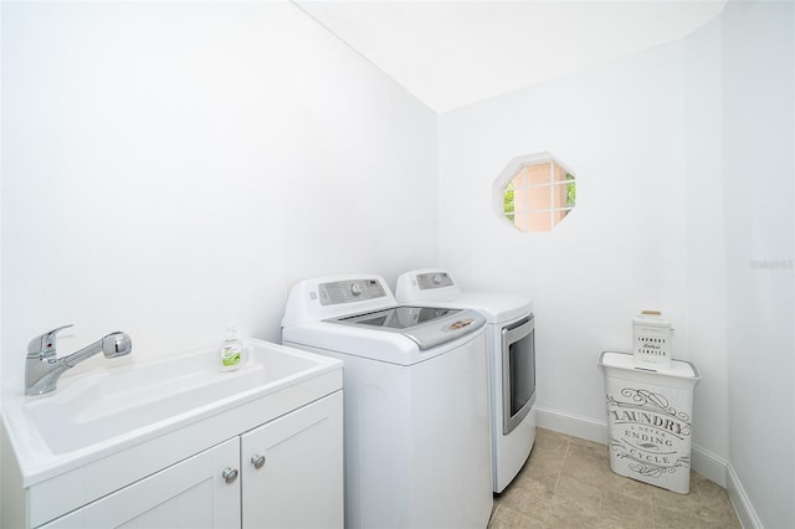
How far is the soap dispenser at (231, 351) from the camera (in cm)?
123.9
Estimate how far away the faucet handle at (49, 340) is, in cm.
87.1
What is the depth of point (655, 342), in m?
1.856
